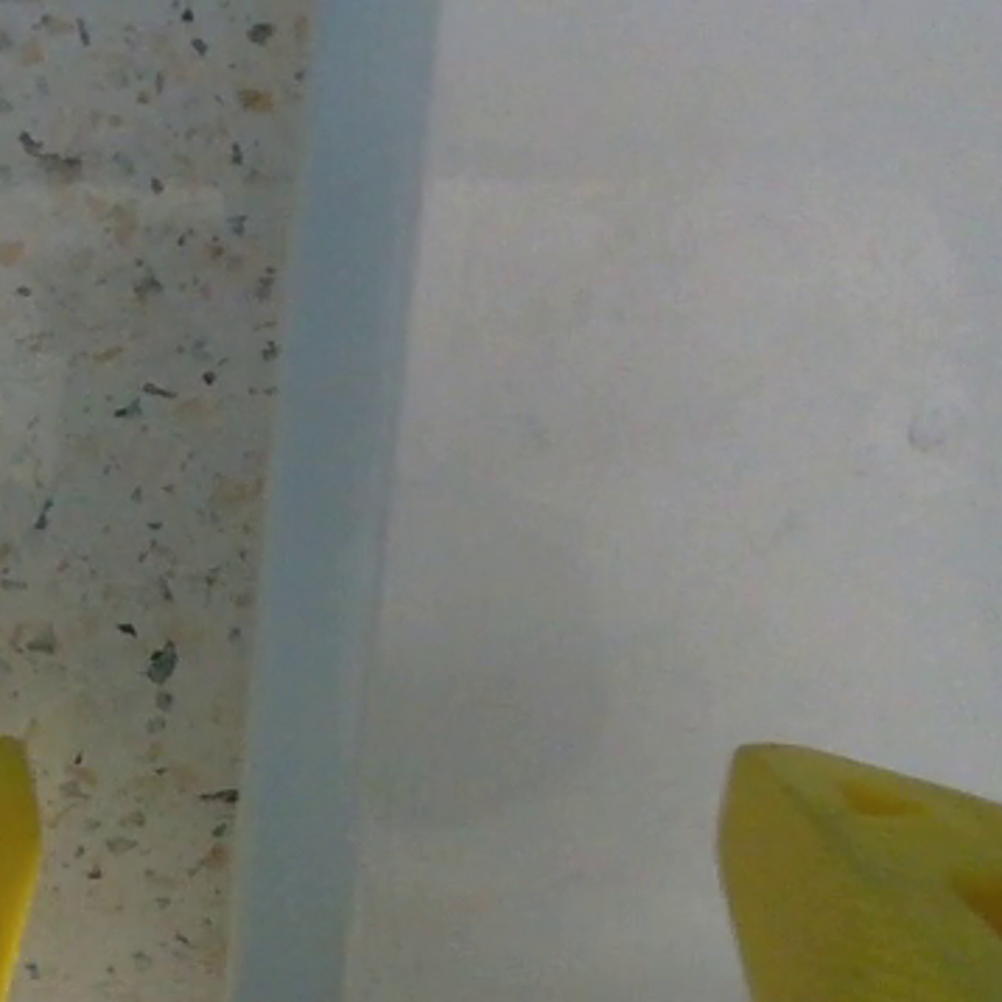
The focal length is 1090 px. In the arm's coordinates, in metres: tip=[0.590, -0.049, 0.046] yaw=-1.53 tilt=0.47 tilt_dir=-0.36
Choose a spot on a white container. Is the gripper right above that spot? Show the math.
White container: at (818, 410)
Where the gripper would land: (330, 699)
Gap right in the image ≈ 0.057 m
Gap up in the image ≈ 0.031 m
Image right, in the arm's axes = (cos(yaw), sin(yaw)) = (cos(-1.53), sin(-1.53)) = (0.041, -0.999)
Image up, in the arm's axes = (-sin(yaw), cos(yaw)) = (0.999, 0.041)
Move = gap right × image right + gap up × image up = 0.057 × (0.041, -0.999) + 0.031 × (0.999, 0.041) = (0.033, -0.056) m
New position = tip + move = (0.590, -0.049) + (0.033, -0.056) = (0.623, -0.105) m
Length of the move = √(0.033² + (-0.056)²) = 0.065 m
Lined up (within 0.02 m)? 0.065 ≥ 0.02, so no
